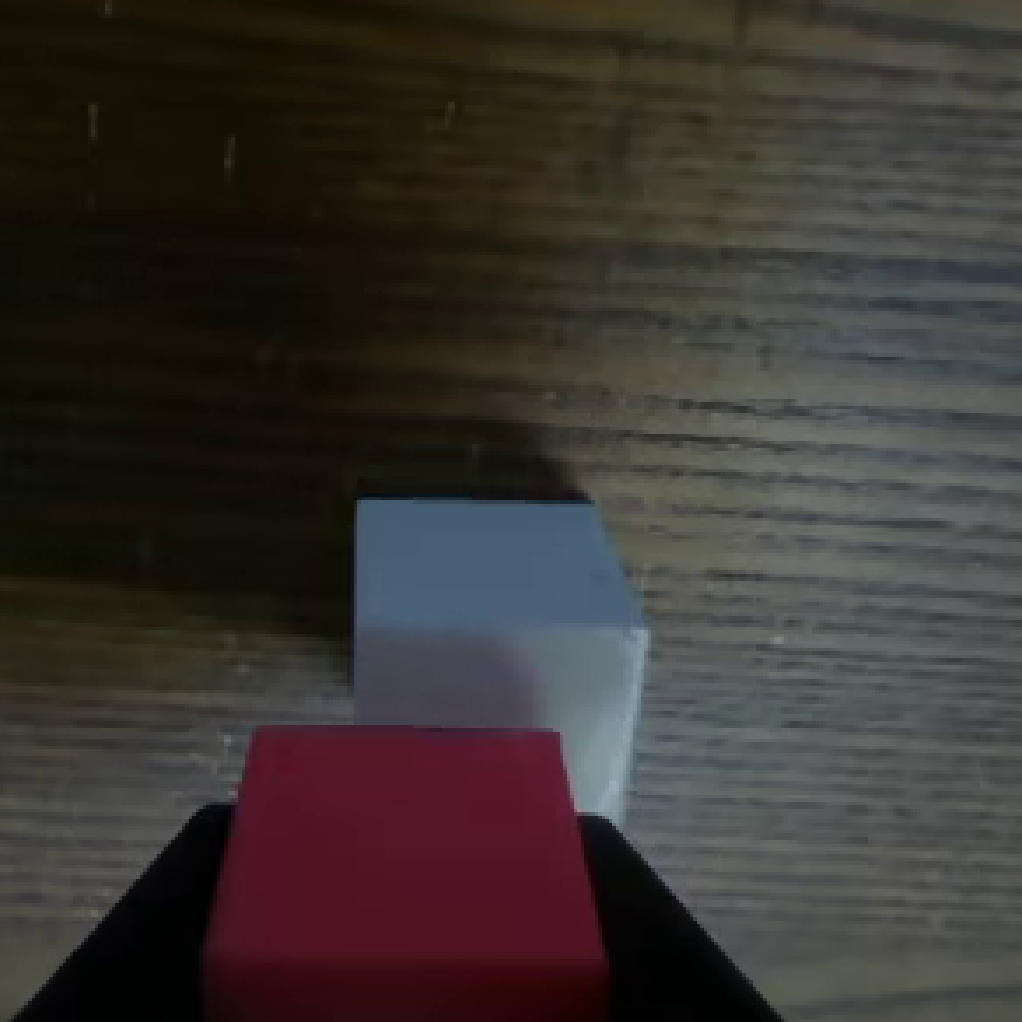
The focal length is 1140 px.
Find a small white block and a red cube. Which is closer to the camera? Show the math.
Small white block: pixel (495, 628), depth ≈ 9.7 cm
Red cube: pixel (400, 950), depth ≈ 7.2 cm
Compare the depths: 7.2 < 9.7
Answer: red cube
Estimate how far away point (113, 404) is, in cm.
11.8
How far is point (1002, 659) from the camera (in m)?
0.13
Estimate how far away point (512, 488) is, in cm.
12.3
